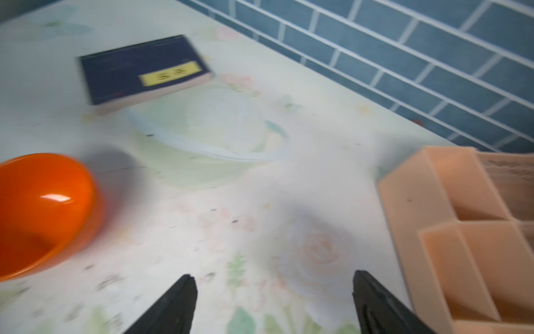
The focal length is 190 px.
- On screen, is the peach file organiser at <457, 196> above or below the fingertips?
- above
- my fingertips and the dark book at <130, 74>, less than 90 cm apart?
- yes
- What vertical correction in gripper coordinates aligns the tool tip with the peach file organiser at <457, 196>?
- 4.4 cm down
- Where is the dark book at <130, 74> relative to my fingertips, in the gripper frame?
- 24.1 cm left / 8.2 cm up / 29.1 cm forward
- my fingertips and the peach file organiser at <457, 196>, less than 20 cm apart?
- no
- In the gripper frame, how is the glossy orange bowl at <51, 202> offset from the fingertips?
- 25.2 cm left / 3.7 cm down / 11.1 cm forward
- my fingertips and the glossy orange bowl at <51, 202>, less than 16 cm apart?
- no
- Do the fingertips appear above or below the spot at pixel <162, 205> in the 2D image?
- below
